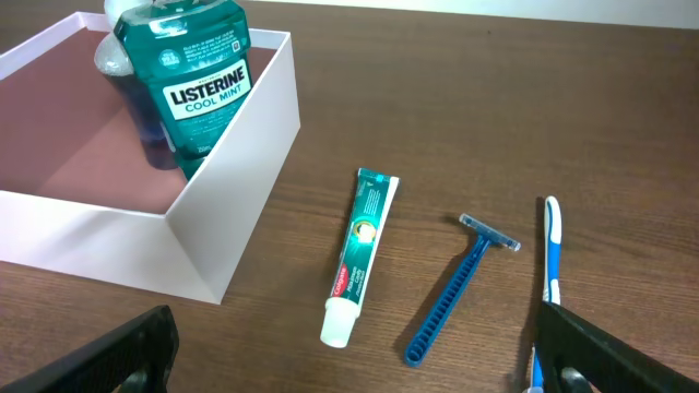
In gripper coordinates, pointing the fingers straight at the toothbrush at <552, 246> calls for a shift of 14 centimeters to the right and 6 centimeters down.
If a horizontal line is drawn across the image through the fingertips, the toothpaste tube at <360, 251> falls above it.
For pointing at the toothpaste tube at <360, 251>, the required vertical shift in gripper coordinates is down.
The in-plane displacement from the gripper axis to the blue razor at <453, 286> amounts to 7 centimeters to the right and 8 centimeters down.
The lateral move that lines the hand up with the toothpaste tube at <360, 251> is 1 centimeter to the right.
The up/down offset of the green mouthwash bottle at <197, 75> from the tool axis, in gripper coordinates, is 5 centimeters up.
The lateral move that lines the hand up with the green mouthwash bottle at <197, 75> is 9 centimeters to the left.
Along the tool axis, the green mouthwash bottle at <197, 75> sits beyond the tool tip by 16 centimeters.
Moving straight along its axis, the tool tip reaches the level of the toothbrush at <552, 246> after 14 centimeters.
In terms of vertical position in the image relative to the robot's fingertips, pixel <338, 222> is further up.
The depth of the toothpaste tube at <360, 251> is 23 centimeters.
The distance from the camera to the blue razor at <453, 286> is 23 centimeters.
